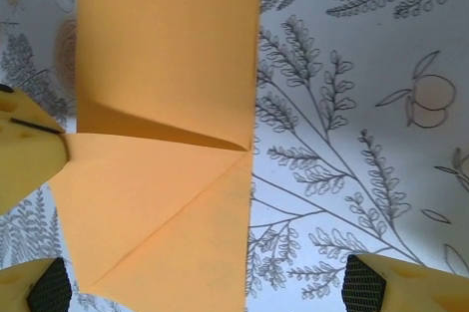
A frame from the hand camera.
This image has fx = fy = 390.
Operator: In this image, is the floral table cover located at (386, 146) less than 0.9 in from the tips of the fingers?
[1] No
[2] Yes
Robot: 1
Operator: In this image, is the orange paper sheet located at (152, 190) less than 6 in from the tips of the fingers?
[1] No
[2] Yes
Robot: 2
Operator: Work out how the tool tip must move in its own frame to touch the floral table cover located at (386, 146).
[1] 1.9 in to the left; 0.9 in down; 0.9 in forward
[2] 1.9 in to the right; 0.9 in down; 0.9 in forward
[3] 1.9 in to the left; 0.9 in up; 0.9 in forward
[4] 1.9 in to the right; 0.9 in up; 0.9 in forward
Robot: 4
